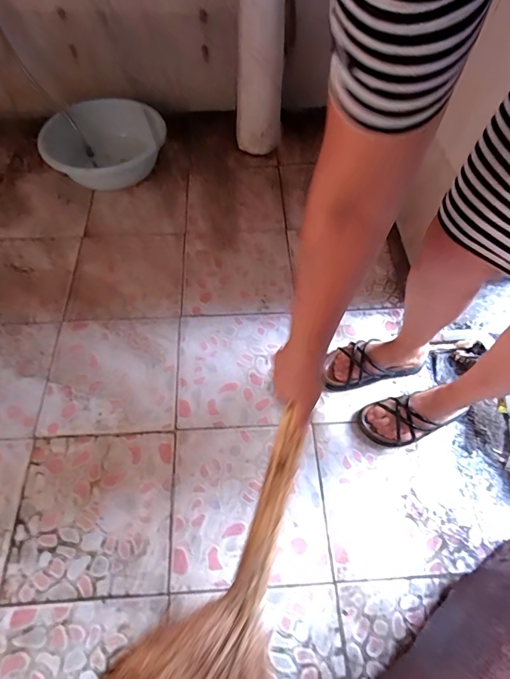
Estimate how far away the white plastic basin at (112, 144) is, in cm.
122.9
